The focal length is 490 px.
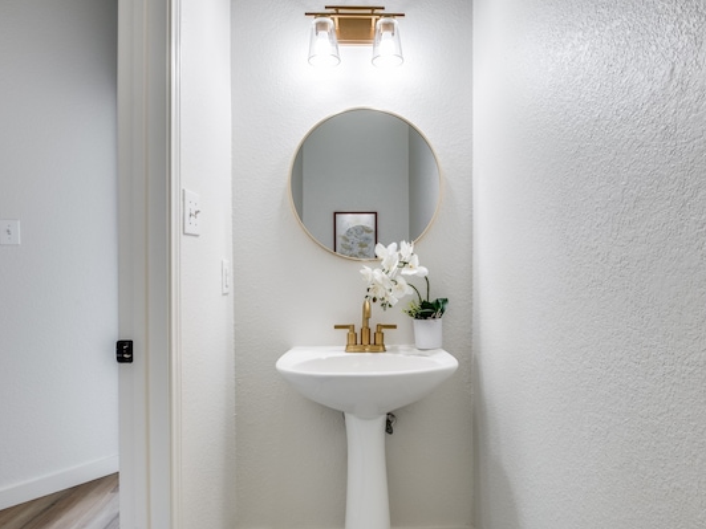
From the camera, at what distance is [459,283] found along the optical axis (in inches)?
72.0

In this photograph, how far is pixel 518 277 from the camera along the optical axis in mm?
1326

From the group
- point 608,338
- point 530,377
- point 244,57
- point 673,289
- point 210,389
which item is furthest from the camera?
point 244,57

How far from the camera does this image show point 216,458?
61.8 inches

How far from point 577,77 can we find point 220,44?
121 cm

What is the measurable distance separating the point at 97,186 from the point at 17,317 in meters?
0.68

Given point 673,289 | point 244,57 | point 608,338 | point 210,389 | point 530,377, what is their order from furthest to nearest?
1. point 244,57
2. point 210,389
3. point 530,377
4. point 608,338
5. point 673,289

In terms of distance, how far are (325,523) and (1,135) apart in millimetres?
2075

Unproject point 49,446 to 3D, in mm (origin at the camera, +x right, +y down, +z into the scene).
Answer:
(-1377, 827, 2257)

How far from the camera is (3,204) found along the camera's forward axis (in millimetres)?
2114

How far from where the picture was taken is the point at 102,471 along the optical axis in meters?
2.44

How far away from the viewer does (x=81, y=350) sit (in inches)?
92.4

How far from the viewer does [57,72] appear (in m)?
2.24

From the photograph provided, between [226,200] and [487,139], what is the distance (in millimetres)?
927

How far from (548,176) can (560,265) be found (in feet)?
0.70

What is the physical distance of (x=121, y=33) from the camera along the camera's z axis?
1.17 m

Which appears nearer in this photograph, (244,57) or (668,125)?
(668,125)

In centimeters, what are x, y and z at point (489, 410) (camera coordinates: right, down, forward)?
(46, 49, 162)

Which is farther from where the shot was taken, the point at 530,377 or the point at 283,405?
the point at 283,405

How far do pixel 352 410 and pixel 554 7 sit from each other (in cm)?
121

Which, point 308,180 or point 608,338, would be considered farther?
point 308,180

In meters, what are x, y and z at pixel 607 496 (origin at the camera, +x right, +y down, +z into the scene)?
(0.46, 0.42, 0.87)

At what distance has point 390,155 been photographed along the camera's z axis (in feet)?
6.00
